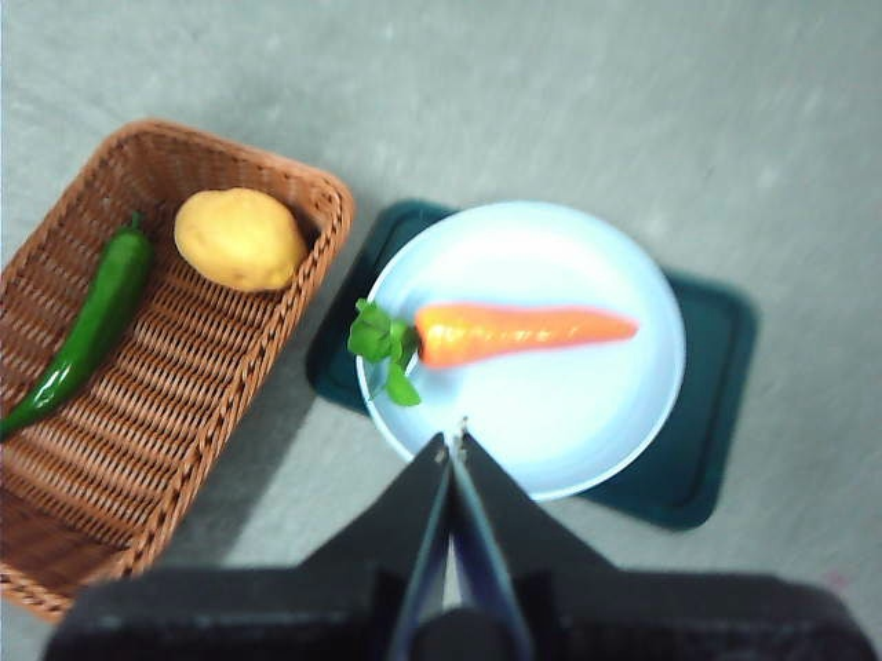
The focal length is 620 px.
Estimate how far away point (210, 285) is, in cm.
43.7
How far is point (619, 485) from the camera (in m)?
0.366
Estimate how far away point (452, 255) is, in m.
0.422
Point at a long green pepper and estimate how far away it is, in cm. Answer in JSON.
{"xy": [87, 332], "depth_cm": 39.3}
